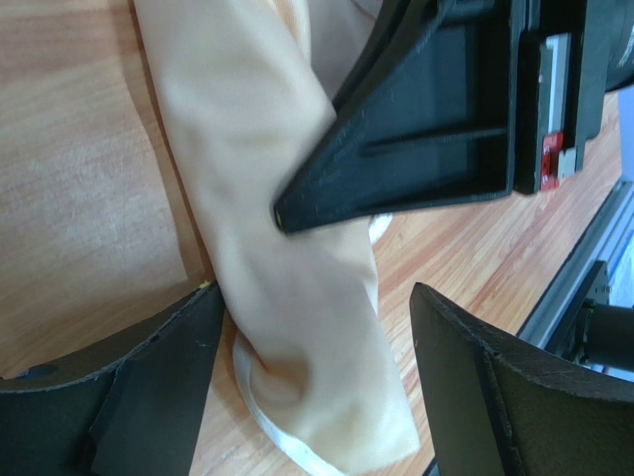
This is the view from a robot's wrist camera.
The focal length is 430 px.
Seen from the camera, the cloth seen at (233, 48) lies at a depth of 128 mm.
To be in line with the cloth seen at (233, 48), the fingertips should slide 25 mm to the left.
